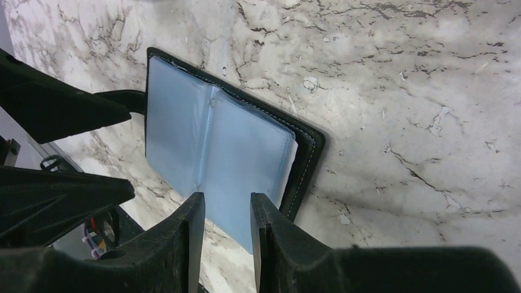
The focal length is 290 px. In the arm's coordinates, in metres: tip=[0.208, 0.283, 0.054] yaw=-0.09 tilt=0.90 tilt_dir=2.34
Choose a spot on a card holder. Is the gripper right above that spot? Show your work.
Card holder: pixel (230, 150)
Spot straight below the gripper: (266, 180)
Gap right in the picture ≈ -0.029 m
Gap up in the picture ≈ 0.013 m
Picture right, in the arm's axes = (cos(yaw), sin(yaw)) = (cos(-0.09), sin(-0.09)) = (0.996, -0.090)
Picture up, in the arm's axes = (-sin(yaw), cos(yaw)) = (0.090, 0.996)
Move = gap right × picture right + gap up × picture up = -0.029 × (0.996, -0.090) + 0.013 × (0.090, 0.996) = (-0.028, 0.016) m
New position = tip + move = (0.208, 0.283) + (-0.028, 0.016) = (0.180, 0.299) m
Length of the move = √((-0.028)² + 0.016²) = 0.032 m
Lined up (within 0.02 m)? 0.032 ≥ 0.02, so no
